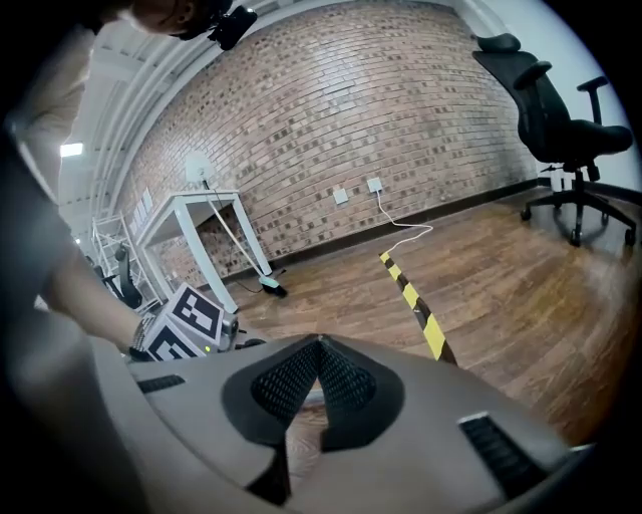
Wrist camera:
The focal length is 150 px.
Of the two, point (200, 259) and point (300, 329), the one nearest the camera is point (300, 329).
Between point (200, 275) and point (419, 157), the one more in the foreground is point (419, 157).
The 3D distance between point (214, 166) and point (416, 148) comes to 161.1 cm.
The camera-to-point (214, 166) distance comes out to 104.8 cm.
